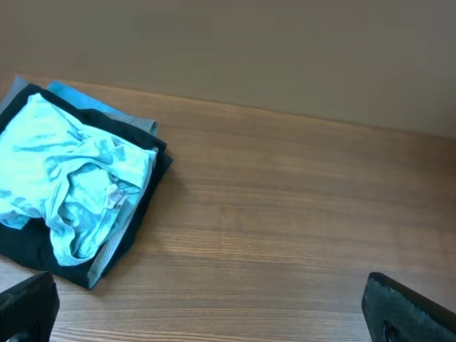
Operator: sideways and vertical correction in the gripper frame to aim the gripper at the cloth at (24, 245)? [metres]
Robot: Left: 0.253 m / down: 0.196 m.
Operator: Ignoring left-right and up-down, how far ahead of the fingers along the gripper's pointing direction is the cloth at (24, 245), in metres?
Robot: 0.267 m.
